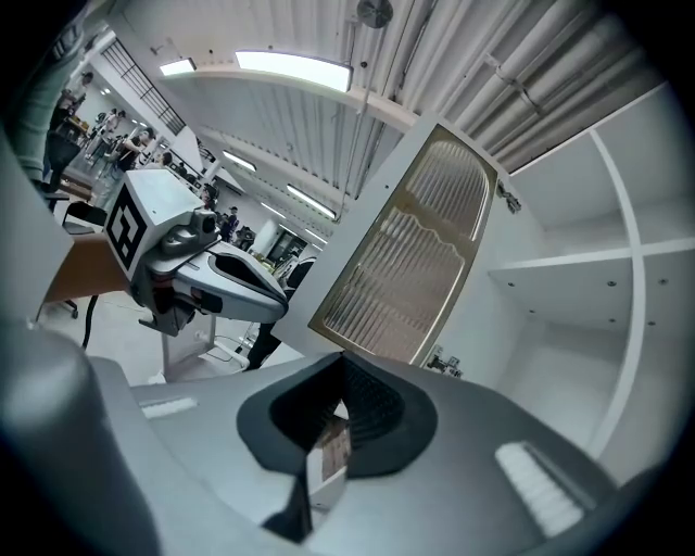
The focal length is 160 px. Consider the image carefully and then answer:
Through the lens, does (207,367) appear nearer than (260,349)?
Yes

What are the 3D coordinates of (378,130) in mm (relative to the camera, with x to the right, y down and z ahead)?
(349, -1475, 1361)

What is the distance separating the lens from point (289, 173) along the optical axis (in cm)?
282.1

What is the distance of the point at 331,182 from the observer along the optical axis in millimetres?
2800

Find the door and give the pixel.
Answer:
(418, 262)

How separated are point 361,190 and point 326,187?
2.417 ft

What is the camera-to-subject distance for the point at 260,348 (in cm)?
136.3

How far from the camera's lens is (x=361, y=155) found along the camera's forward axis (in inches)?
72.19

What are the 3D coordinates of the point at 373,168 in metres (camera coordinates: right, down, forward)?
(0.377, -1.398, 1.951)

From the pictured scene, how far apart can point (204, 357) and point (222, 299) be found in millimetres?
1306

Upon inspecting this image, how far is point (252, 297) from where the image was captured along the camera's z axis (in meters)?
0.137

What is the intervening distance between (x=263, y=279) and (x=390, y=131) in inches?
75.12

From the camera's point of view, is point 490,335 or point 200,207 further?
point 490,335

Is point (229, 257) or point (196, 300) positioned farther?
point (229, 257)

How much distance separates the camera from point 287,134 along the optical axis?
2042 millimetres

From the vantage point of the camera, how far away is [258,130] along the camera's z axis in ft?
7.301

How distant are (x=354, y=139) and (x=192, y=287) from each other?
2.208 meters

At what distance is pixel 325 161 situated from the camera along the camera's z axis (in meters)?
2.298
